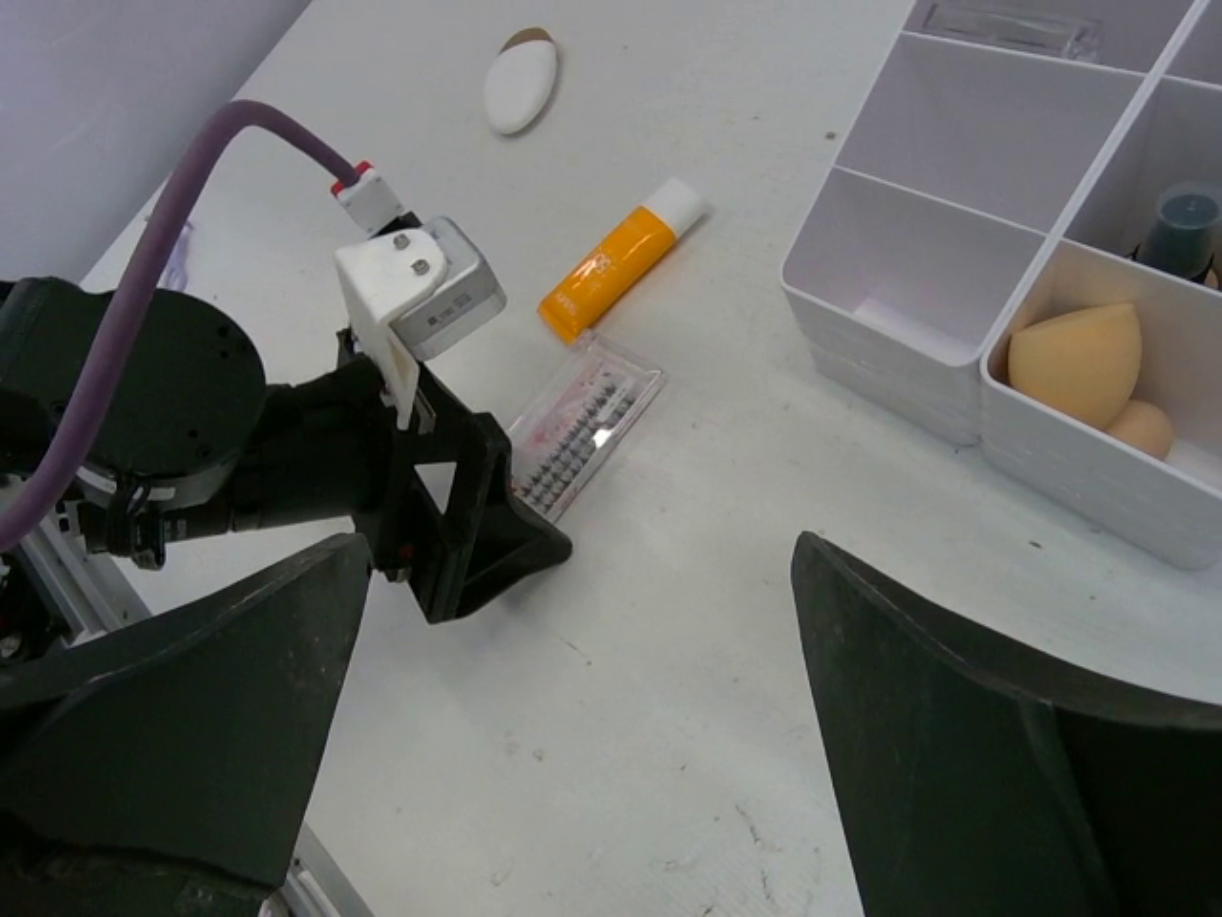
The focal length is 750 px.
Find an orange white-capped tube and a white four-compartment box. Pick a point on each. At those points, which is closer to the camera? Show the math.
Orange white-capped tube: at (652, 230), depth ≈ 43.8 cm
White four-compartment box: at (990, 191), depth ≈ 31.8 cm
Depths: 31.8 < 43.8
Answer: white four-compartment box
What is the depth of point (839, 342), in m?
0.324
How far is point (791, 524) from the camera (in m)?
0.347
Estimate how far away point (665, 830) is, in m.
0.313
